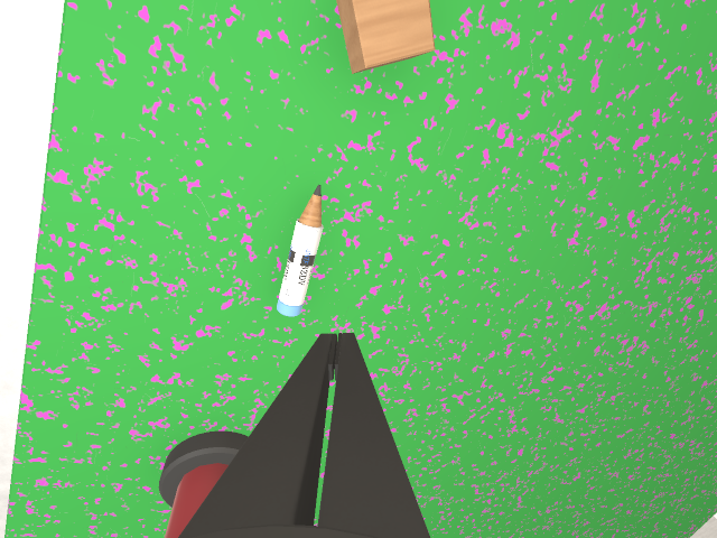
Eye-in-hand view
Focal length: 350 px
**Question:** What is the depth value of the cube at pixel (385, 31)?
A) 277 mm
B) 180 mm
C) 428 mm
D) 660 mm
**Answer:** B

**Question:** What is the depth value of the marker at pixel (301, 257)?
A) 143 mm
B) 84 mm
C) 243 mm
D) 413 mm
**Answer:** C

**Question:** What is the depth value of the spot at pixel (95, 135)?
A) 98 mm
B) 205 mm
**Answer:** B

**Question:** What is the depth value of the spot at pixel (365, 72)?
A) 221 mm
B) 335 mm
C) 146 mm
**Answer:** A

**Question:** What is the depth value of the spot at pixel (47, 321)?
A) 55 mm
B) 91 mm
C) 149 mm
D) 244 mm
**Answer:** D

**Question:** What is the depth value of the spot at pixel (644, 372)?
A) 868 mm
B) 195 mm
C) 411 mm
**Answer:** C

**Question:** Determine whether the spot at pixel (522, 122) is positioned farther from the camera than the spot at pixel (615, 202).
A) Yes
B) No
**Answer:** B

